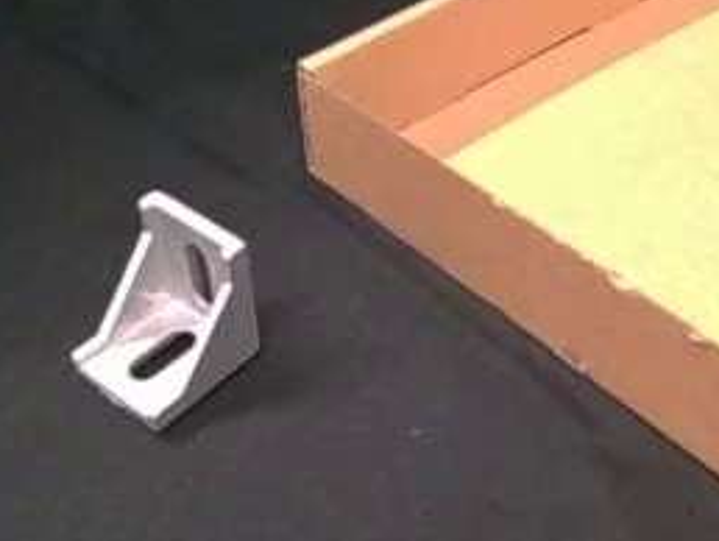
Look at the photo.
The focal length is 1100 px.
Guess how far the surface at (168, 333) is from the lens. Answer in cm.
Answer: Around 31 cm
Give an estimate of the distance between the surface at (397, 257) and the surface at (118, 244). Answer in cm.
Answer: Around 9 cm
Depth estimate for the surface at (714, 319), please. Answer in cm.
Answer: Around 31 cm
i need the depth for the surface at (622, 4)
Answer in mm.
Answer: Around 434 mm
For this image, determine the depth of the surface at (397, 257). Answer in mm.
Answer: Around 337 mm
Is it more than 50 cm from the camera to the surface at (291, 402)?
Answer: Nope
